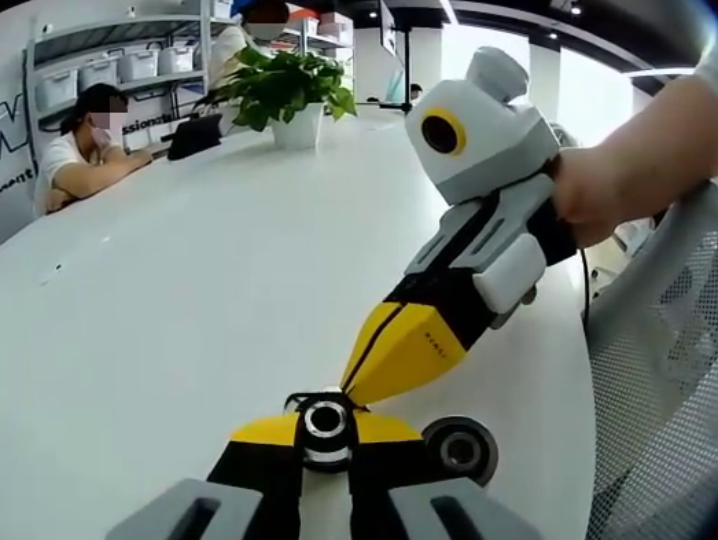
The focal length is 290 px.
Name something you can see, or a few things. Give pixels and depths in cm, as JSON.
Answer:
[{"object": "small metal wheel", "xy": [324, 421], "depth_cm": 12.1}]

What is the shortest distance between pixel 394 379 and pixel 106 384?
0.628 feet

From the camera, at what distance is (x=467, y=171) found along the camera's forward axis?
14.4 cm

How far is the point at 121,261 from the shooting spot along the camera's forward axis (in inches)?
10.22

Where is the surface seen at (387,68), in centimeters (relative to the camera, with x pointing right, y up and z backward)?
(57.2, 358.0, -424.8)

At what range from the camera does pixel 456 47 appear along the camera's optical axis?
378.8 centimetres

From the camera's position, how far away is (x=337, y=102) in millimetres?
643

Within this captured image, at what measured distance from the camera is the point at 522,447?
12.0 cm

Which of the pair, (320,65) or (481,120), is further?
(320,65)

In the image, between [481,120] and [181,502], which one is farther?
[481,120]

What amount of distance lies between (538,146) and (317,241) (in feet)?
0.742

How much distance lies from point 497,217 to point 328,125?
1264mm

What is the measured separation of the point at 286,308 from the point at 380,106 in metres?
1.946

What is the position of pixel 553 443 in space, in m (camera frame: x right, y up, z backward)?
(0.116, -0.098, -0.118)

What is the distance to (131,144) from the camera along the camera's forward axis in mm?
1649

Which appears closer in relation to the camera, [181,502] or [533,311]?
[181,502]

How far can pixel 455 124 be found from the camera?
131 mm

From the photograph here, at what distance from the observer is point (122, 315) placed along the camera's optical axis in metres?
0.188
